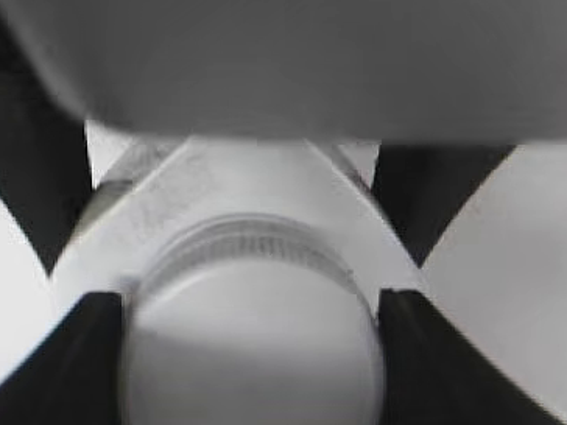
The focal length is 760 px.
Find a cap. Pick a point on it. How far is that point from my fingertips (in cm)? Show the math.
Where the fingertips would meet: at (253, 351), depth ≈ 12.1 cm
Cap: at (250, 383), depth ≈ 10.7 cm
Ahead = object depth - fingertip depth = 10.7 - 12.1 = -1.4 cm
Right of the fingertips ≈ 0.0 cm
Down from the fingertips ≈ 0.1 cm
Total distance = √(ahead² + right² + down²) = √((-1.4)² + 0.0² + 0.1²) = 1.4 cm
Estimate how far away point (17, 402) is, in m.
0.086
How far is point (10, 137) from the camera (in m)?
0.127
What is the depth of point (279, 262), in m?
0.105
